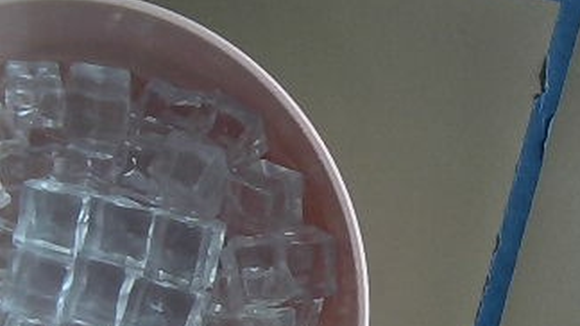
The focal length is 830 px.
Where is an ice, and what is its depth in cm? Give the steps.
Position in the image: (34, 92)
Edge pixels: (34, 61), (34, 128)
Span in pixels = 128 - 61 = 67 px
True span ≈ 2.4 cm
Depth = focal length × true span / span in pixels = 830 × 2.4 / 67 = 29.7 cm
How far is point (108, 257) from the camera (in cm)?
30.4
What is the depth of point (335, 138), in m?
0.352
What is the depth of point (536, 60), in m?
0.348
